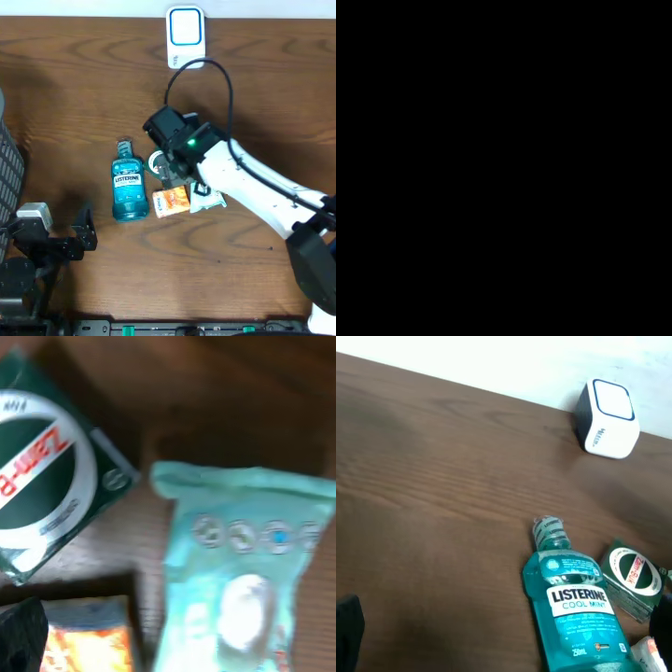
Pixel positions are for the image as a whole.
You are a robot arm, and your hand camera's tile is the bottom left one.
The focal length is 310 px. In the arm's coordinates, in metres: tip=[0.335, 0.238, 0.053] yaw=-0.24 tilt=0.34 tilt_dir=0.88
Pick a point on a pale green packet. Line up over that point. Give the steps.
Pale green packet: pixel (244, 575)
Where the gripper would land: (185, 581)
Gap right in the picture: about 0.025 m
Gap up in the picture: about 0.002 m
Picture right, in the arm's axes = (cos(yaw), sin(yaw)) = (cos(-0.24), sin(-0.24)) = (0.971, -0.238)
Picture up, in the arm's axes = (-sin(yaw), cos(yaw)) = (0.238, 0.971)
Move = gap right * picture right + gap up * picture up = 0.025 * (0.971, -0.238) + 0.002 * (0.238, 0.971) = (0.025, -0.004) m
Target = tip + move = (0.335, 0.238) + (0.025, -0.004) = (0.360, 0.234) m
Length of the move = sqrt(0.025^2 + (-0.004)^2) = 0.025 m
Lined up to begin with (within 0.02 m)? 0.025 >= 0.02, so no
